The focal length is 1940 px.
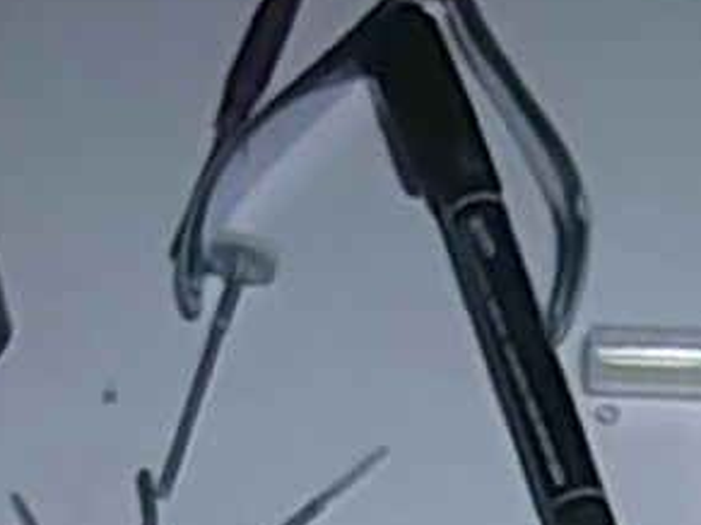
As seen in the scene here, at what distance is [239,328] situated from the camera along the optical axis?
315mm

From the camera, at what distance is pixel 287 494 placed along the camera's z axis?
294mm

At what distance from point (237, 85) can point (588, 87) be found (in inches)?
2.78

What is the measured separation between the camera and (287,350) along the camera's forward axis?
12.30 inches

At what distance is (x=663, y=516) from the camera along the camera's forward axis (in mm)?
287

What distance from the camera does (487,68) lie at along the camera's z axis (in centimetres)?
34.7

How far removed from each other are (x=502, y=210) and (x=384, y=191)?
26mm

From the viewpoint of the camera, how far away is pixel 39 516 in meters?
0.294

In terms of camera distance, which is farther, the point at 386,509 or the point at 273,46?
the point at 273,46

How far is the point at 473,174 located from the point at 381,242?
0.019m

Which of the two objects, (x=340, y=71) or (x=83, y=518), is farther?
(x=340, y=71)

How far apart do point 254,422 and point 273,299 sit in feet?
0.082

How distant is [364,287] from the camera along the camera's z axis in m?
0.320

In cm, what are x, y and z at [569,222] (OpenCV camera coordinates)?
(3.6, -0.7, 31.9)

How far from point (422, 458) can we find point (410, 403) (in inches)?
0.42

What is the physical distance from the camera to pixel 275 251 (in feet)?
1.063

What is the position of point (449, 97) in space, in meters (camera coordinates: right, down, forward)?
(0.017, -0.029, 0.342)

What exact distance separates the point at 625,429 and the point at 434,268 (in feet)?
0.146

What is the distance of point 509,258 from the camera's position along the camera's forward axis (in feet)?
1.027

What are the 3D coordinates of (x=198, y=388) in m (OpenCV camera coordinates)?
(-0.024, 0.020, 0.308)
